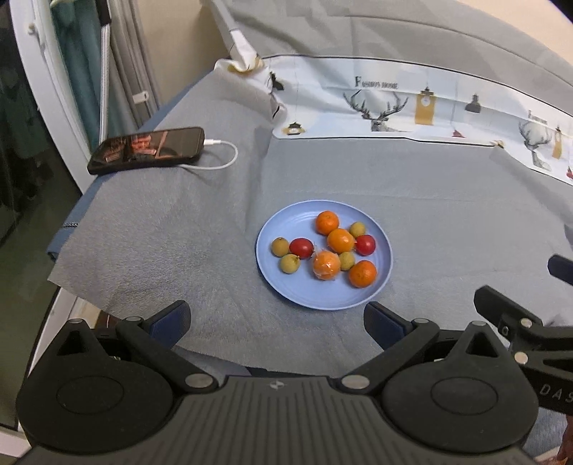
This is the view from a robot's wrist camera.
- If you measured from the camera, would the black phone seen at (149, 149) or the printed white cloth seen at (412, 107) be closer?
= black phone
- Give an estimate of the distance between the light blue plate seen at (276, 283) and the printed white cloth seen at (412, 107). (in inches)
= 25.5
- How far does the camera sit from the light blue plate seen at (276, 283)? (in inches)
= 13.9
- please estimate depth for the point at (387, 156)
(in inches)
= 22.3
- Looking at this photo, what's the depth of the point at (192, 106)? (in inches)
= 15.3
- How much further from the camera does the point at (242, 61) appear to be than the point at (306, 368)? (in inches)
= 7.1
- How much distance separates the camera from the point at (380, 171)? (in inches)
= 21.0
- Is the point at (446, 84) nearer to the point the photo was taken from than the point at (145, 209)? Write 1 for yes and 0 for no.
= 0
